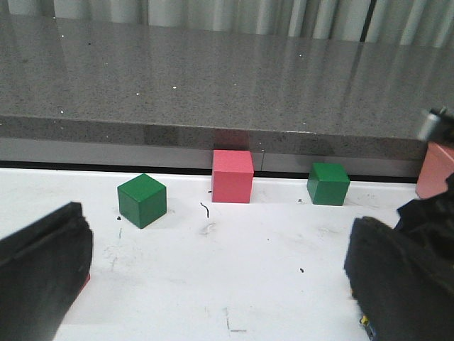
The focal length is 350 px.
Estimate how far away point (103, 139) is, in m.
0.556
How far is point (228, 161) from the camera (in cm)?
53.0
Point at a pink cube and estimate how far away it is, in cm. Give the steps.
Position in the image: (232, 174)
Endpoints: (231, 202), (233, 150)
Apparent span = √((233 - 231)² + (202 - 150)²) = 52 px
Actual span ≈ 8.0 cm
Distance = focal length · actual span / apparent span = 350 · 8.0 / 52 = 53.8 cm
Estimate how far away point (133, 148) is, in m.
0.568
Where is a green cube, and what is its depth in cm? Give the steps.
Position in the image: (142, 195)
Endpoints: (121, 213), (164, 185)
Apparent span = √((164 - 121)² + (213 - 185)²) = 51 px
Actual span ≈ 7.3 cm
Distance = focal length · actual span / apparent span = 350 · 7.3 / 51 = 50.1 cm
